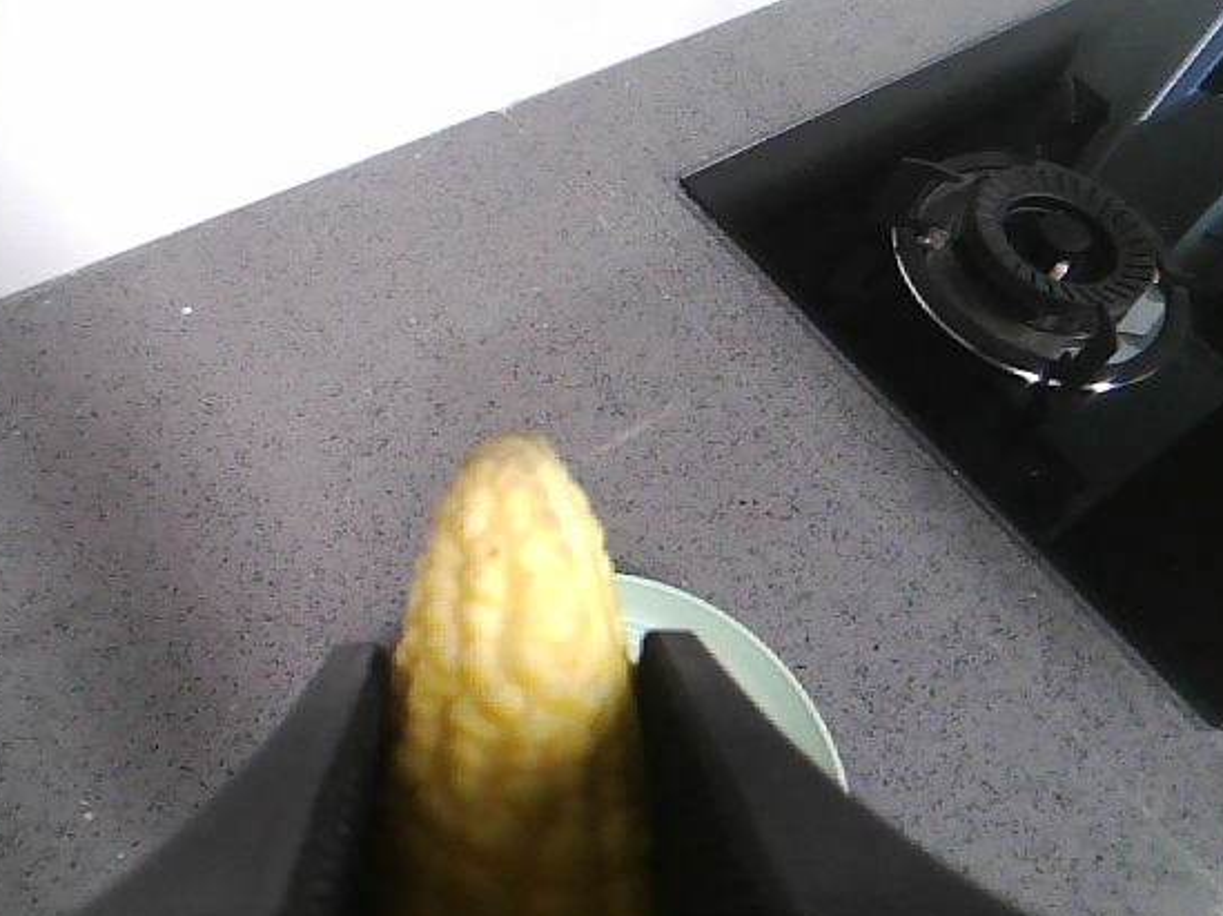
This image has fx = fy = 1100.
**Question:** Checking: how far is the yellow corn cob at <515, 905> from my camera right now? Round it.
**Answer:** Approximately 10 centimetres.

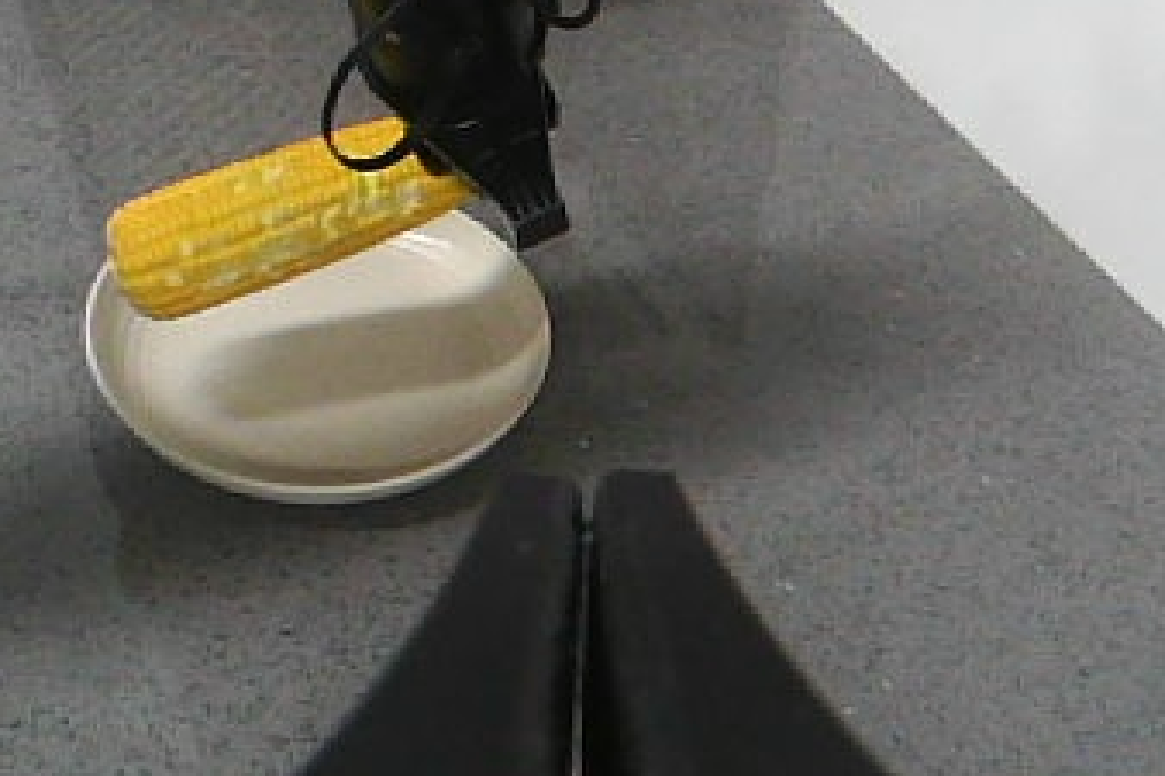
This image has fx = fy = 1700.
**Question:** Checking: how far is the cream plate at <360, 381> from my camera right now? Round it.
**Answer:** Approximately 72 centimetres.

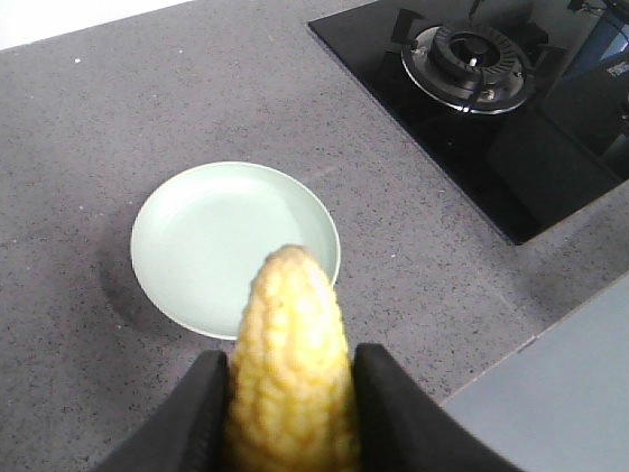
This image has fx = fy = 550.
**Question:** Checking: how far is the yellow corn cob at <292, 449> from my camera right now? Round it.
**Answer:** Approximately 10 centimetres.

